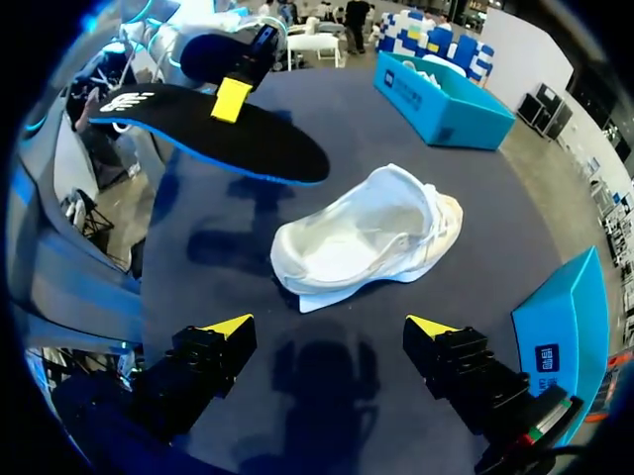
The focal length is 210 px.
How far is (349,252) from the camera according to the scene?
0.776 feet

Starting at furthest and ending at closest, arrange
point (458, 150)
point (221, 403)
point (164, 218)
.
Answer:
point (458, 150) > point (164, 218) > point (221, 403)

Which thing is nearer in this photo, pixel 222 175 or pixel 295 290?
pixel 295 290

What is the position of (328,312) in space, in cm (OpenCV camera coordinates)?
(-0.3, 9.0, 26.3)

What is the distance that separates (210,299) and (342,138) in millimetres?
399

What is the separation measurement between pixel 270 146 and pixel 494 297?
394mm

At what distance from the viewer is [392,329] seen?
0.836ft

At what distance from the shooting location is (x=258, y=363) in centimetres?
22.9

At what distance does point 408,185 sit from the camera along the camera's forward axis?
0.167 m

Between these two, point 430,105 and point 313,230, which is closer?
point 313,230

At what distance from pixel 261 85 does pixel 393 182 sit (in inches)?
27.69

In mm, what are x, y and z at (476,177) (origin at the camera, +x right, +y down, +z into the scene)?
(347, -156, 389)

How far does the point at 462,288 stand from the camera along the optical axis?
27.9cm

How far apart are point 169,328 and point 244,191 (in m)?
0.268

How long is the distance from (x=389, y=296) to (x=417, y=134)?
40.6 centimetres

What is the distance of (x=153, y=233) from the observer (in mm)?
301

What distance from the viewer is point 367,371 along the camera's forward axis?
23.0 centimetres

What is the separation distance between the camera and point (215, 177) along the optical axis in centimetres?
35.7

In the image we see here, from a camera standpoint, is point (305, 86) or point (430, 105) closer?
point (430, 105)

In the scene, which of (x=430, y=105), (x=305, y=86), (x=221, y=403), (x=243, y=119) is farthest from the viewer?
(x=305, y=86)

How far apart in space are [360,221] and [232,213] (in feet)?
0.715

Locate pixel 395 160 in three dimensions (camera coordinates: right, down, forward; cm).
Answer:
(13.3, -16.8, 38.8)

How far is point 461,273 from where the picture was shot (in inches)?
11.42
